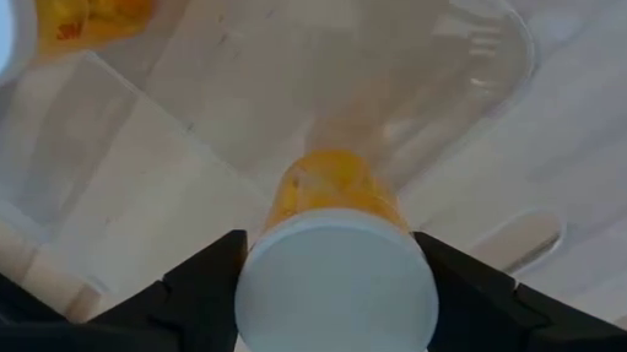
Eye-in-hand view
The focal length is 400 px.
Seen from the camera, the bottle at pixel [335, 282] lies at a depth of 8 cm.
The depth at the point at [0, 48] is 8 cm.
Along the camera's viewing axis, the point at [91, 216] is 20 cm out.
In camera coordinates, the point at [595, 141] has a depth of 15 cm.
